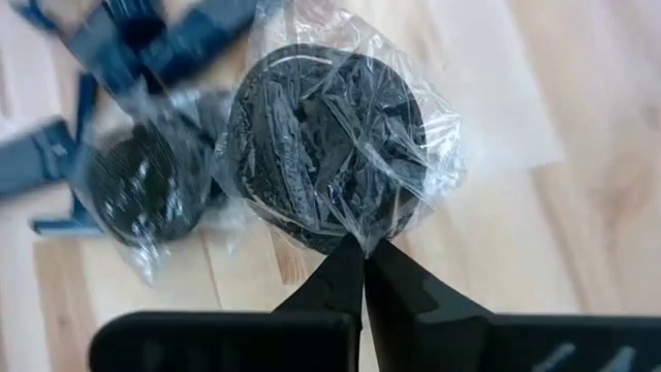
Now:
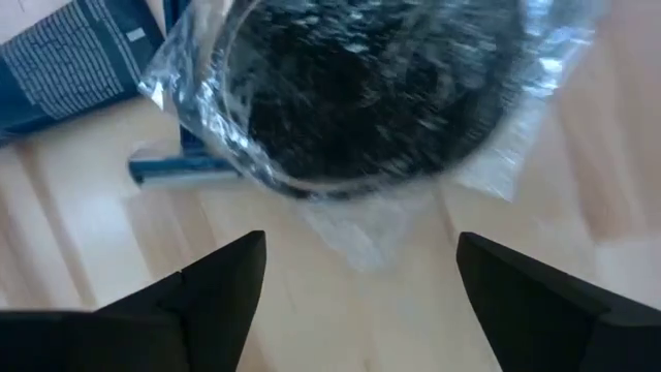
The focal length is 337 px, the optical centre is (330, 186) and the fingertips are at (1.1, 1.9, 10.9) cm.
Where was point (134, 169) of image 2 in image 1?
[36, 227]
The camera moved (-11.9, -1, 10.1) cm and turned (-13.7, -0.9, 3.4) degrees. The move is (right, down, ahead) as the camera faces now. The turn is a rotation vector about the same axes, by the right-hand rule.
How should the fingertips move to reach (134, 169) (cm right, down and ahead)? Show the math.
Match in image 1: (36, 227)
Lens distortion: too large to triangulate
Depth ≈ 12.5 cm
Right of the camera = (x - centre x) · depth / focal length = (134 - 330) · 12.5 / 337 = -7.3 cm
Down from the camera = (y - centre y) · depth / focal length = (169 - 186) · 12.5 / 337 = -0.6 cm
From the fingertips = (right, down, depth) - fingertips = (-7.3, -0.6, 12.5) - (1.1, 1.9, 10.9) = (-8.4, -2.5, 1.6) cm
Would closing now pinch that exact spot? no
